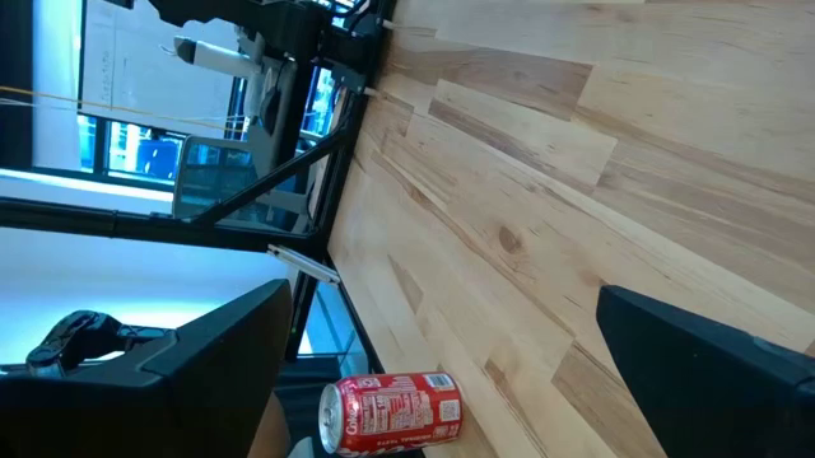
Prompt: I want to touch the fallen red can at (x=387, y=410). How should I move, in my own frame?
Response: left: 3.3 centimeters, down: 21.0 centimeters, forward: 17.6 centimeters

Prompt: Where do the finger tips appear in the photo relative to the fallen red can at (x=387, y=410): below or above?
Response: above

